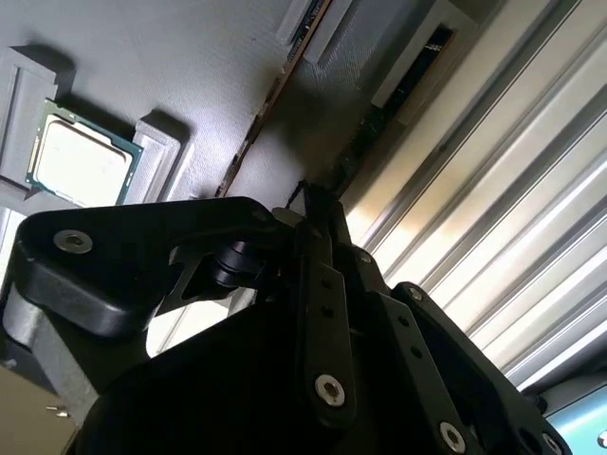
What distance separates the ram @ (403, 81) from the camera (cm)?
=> about 12.2 centimeters
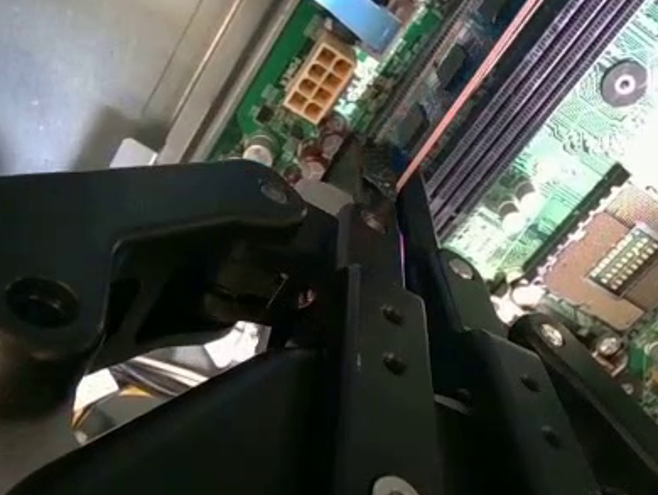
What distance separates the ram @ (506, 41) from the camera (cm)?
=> about 14.4 centimeters
